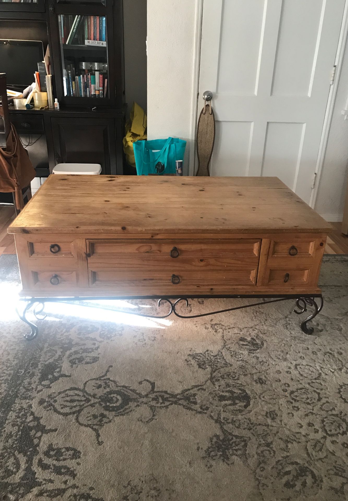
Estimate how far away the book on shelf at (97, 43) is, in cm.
306.1
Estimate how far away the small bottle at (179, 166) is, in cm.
275.6
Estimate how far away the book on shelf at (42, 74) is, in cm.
323.2
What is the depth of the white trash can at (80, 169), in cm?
282.0
